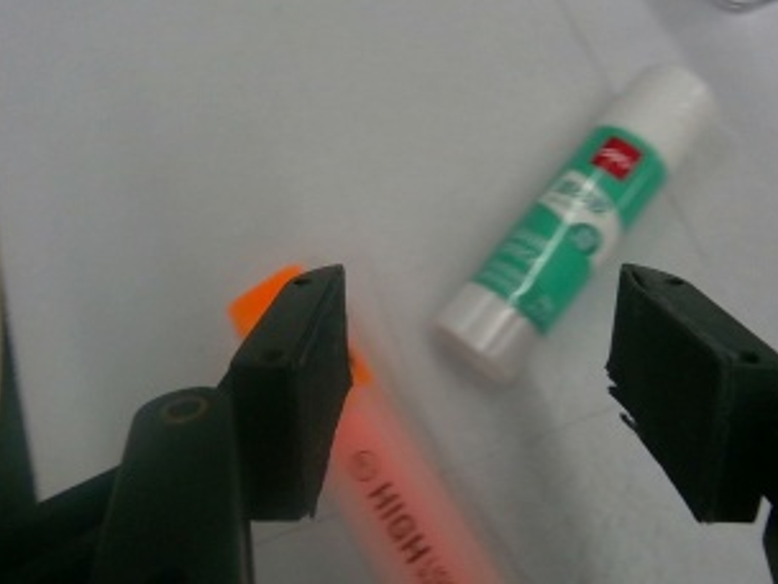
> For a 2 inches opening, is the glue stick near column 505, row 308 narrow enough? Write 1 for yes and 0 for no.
1
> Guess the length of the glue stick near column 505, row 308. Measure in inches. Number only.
3.9
